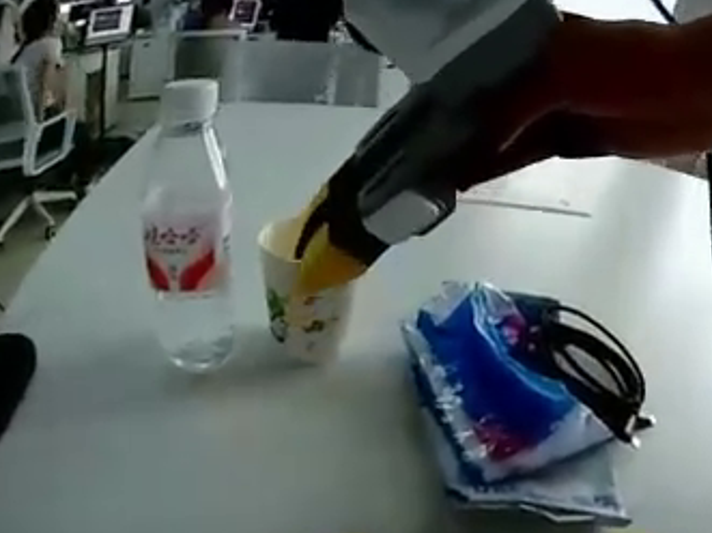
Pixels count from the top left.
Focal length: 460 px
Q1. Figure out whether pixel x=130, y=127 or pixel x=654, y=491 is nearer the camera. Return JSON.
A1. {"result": "pixel x=654, y=491"}

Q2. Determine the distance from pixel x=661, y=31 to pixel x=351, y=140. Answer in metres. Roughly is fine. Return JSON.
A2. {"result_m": 0.70}

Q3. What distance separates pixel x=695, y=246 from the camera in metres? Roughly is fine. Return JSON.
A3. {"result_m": 0.63}

